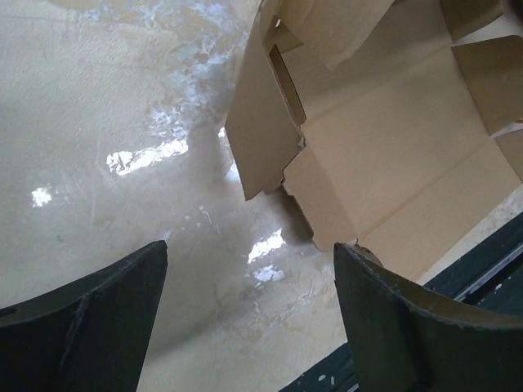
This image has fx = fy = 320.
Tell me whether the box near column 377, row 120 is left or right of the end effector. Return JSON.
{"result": "right"}

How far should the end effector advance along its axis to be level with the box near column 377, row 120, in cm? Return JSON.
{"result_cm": 12.5}

